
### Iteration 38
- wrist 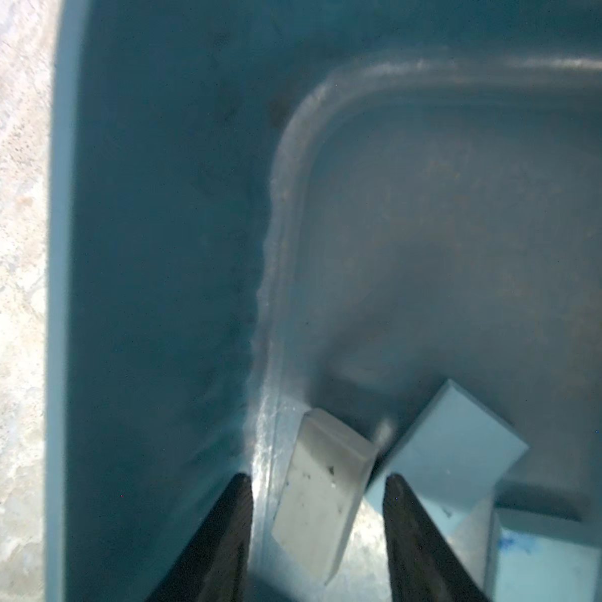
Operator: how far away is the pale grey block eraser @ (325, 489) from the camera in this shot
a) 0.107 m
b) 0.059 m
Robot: a

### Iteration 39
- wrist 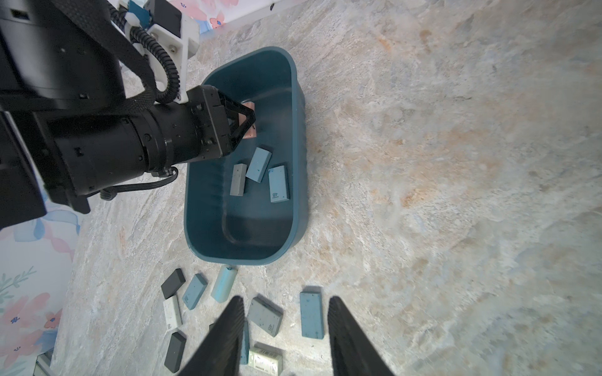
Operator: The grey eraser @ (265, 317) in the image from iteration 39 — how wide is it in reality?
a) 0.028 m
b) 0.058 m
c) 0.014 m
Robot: a
